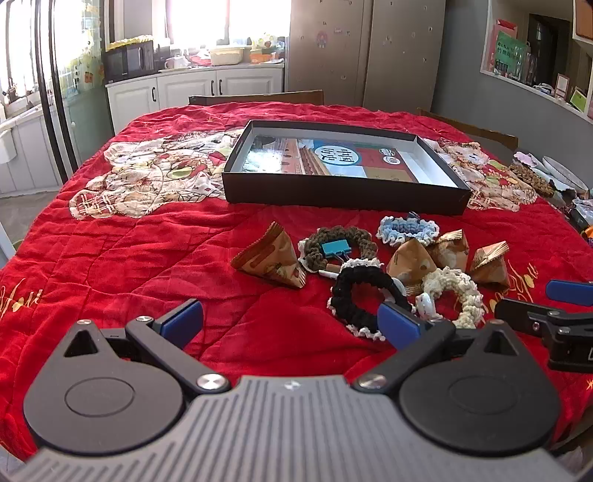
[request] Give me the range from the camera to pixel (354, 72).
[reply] 1.336 m.
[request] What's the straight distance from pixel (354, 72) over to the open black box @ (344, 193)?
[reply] 1.367 m.
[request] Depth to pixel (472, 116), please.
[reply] 1.167 m.
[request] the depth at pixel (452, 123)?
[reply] 0.849 m.
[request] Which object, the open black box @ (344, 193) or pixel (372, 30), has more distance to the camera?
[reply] Pixel (372, 30).
